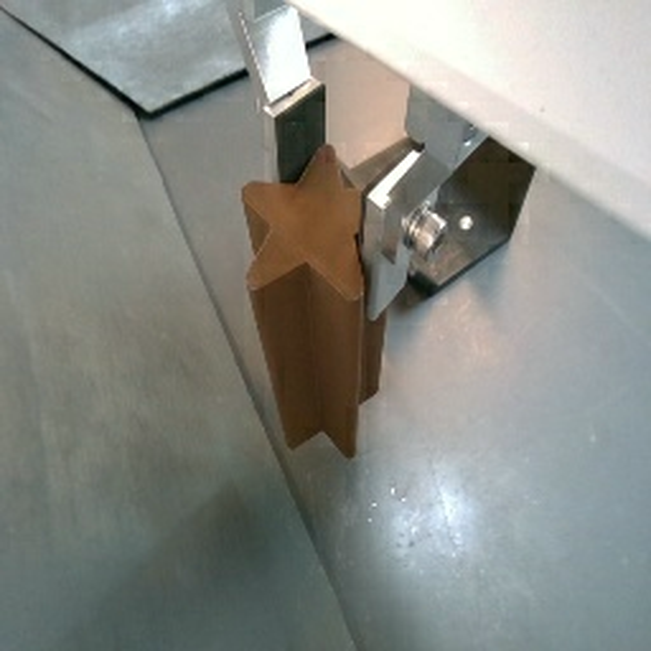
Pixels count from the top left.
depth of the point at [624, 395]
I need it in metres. Estimated at 0.253 m.
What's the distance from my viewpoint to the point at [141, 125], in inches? It's 16.2 in away.
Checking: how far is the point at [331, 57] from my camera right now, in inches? It's about 17.6 in away.
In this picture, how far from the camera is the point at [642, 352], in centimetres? About 26.6 cm.
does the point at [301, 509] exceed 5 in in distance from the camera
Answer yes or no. yes
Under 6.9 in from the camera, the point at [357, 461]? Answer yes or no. no
